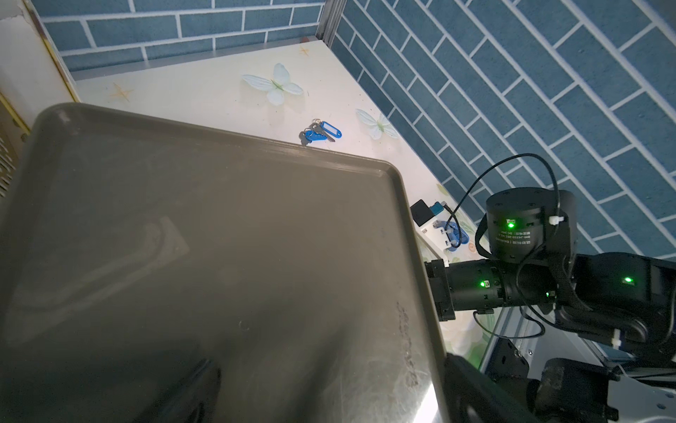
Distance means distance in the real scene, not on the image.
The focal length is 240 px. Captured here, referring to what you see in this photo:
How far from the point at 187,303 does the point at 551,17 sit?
0.586 metres

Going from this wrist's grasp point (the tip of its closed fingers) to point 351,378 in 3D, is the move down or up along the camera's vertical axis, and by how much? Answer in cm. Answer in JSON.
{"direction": "down", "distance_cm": 2.1}

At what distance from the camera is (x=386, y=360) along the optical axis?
5.09 inches

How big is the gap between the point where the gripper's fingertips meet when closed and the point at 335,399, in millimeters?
32

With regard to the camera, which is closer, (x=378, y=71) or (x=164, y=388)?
(x=164, y=388)

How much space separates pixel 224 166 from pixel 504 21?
534 mm

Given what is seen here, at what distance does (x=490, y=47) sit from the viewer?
428 mm

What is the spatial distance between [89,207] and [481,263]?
13.27 inches

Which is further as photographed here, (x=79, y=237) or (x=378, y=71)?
(x=378, y=71)

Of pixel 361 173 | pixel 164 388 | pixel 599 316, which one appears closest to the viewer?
pixel 164 388

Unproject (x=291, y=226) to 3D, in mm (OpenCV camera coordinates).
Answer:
(-23, 0, 137)

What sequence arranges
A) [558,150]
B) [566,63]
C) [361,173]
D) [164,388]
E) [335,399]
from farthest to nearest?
[558,150] → [566,63] → [361,173] → [335,399] → [164,388]

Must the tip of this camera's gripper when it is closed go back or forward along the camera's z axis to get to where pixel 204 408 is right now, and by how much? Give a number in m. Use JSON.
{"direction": "back", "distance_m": 0.018}

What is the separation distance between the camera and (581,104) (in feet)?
1.266

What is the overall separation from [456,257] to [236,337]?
1.560 ft

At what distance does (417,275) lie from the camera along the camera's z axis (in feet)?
0.509

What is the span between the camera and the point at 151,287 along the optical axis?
10.2 cm

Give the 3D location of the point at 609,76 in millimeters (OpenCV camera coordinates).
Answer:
(416, -210, 354)

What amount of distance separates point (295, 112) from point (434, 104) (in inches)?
12.59

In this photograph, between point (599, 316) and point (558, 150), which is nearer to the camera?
point (599, 316)

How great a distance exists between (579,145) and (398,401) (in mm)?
533

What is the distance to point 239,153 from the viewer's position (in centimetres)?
14.2

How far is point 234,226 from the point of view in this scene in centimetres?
12.5

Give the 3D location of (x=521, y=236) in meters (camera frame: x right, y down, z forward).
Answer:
(0.184, 0.009, 0.228)

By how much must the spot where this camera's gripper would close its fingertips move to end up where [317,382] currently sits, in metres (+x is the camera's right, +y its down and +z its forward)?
(-0.006, 0.019, 0.017)

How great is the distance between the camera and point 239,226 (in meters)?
0.126

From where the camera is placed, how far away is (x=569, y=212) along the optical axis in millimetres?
213
